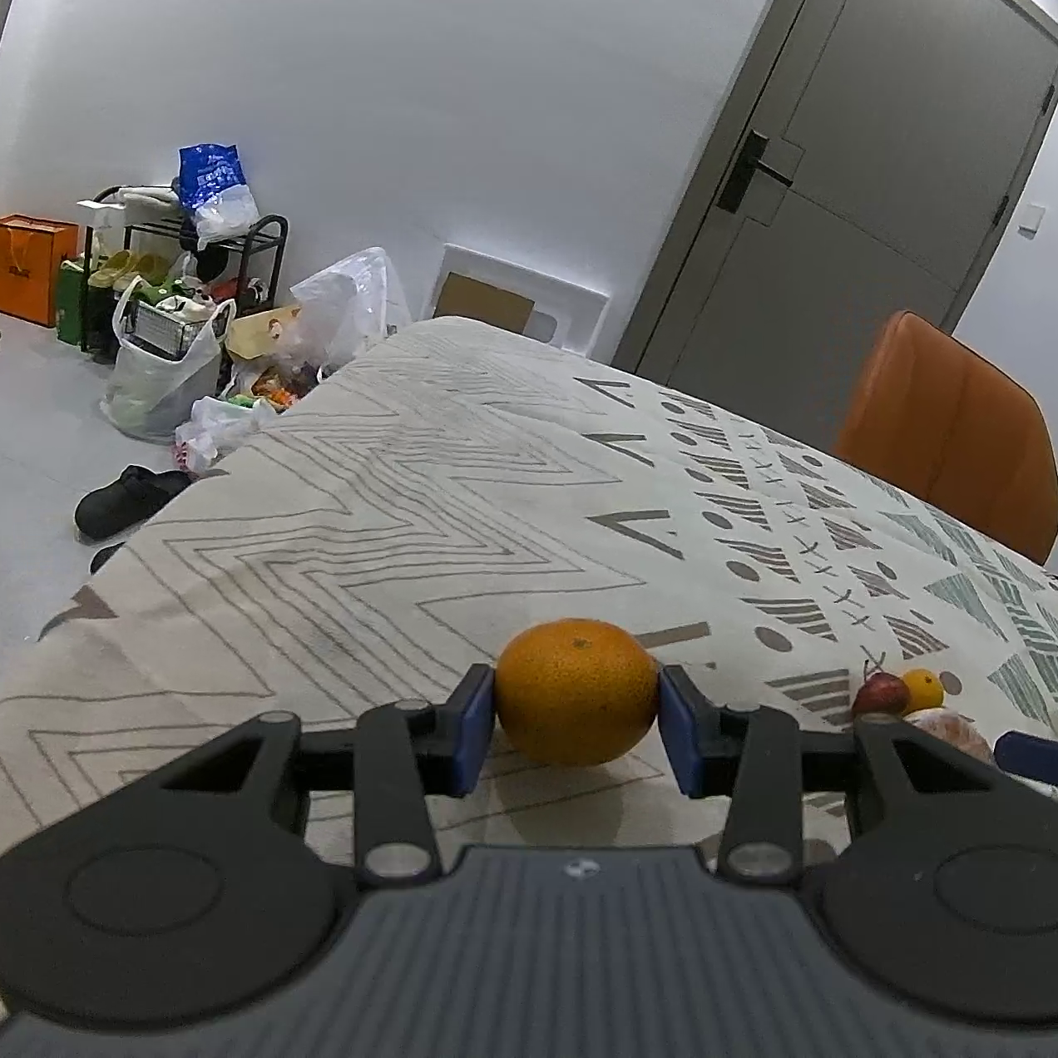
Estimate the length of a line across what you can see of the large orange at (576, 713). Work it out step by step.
Actual size ≈ 3.6 cm
Edge pixels: (576, 618), (576, 767)
Apparent size = 767 − 618 = 149 px
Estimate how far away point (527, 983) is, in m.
0.043
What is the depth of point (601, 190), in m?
1.445
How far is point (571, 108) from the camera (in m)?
1.324
